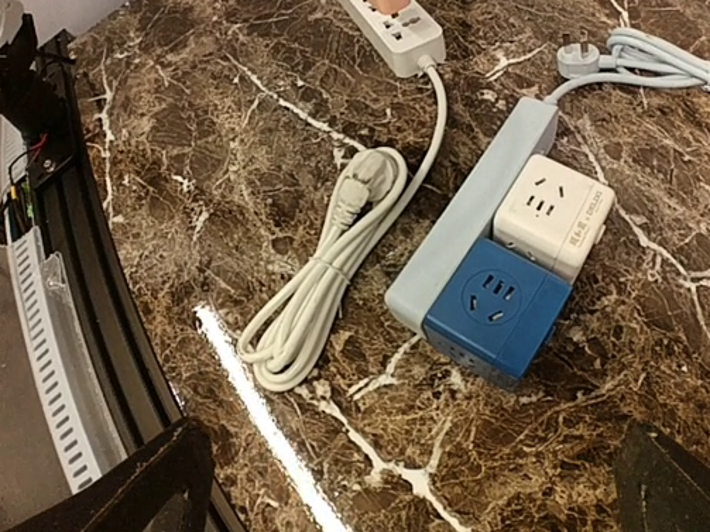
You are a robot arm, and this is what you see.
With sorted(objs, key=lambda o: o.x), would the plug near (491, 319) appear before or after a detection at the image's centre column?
after

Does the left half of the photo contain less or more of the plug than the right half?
less

